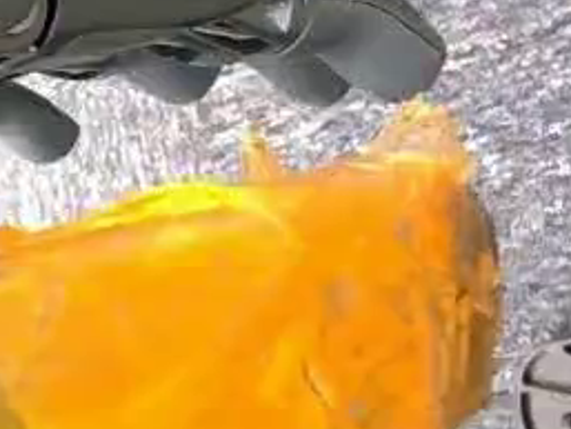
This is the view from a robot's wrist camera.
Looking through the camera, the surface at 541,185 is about 572 mm away.
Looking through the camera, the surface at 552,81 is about 565 mm away.
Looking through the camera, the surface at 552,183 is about 568 mm away.
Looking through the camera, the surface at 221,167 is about 685 mm away.
